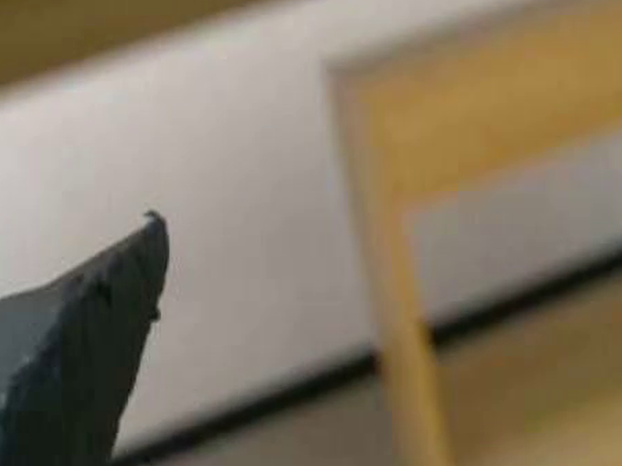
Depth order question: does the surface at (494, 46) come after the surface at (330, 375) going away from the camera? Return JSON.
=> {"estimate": false}
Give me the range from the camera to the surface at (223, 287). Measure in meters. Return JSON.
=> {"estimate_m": 1.28}
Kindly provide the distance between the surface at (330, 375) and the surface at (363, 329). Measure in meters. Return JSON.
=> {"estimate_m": 0.10}
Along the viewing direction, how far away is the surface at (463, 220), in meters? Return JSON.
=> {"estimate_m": 1.29}
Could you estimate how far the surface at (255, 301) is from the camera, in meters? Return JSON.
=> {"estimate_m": 1.29}
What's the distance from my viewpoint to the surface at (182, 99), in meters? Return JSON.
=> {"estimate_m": 1.22}
